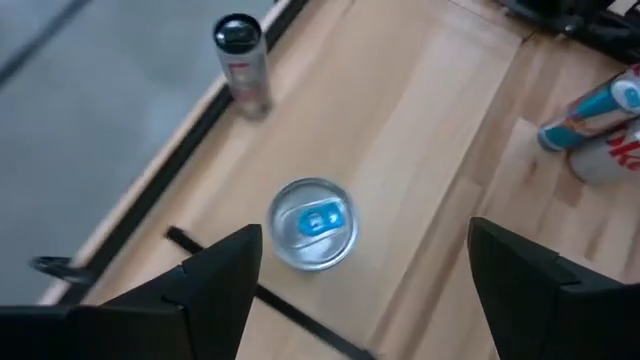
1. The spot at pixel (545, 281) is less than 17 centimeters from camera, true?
yes
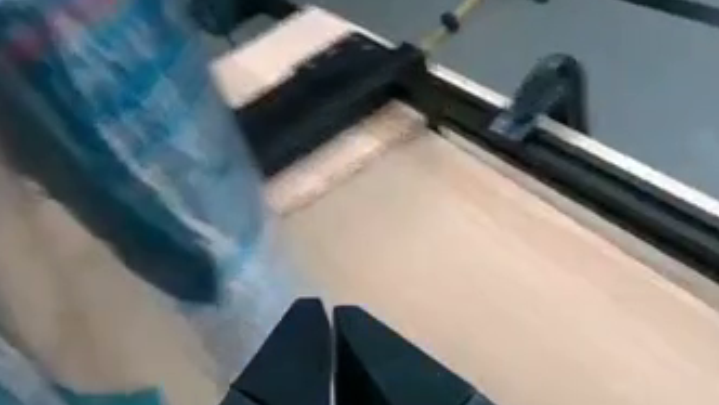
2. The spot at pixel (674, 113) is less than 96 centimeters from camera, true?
no
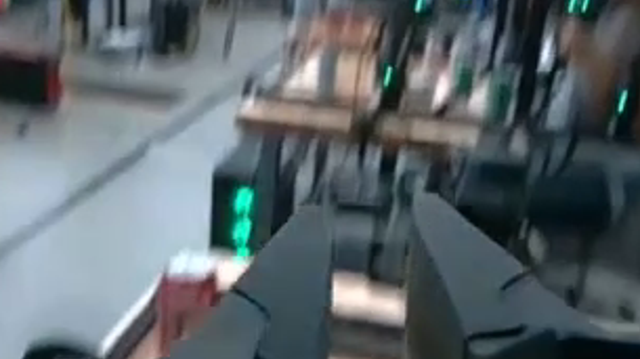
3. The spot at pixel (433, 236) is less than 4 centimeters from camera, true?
no
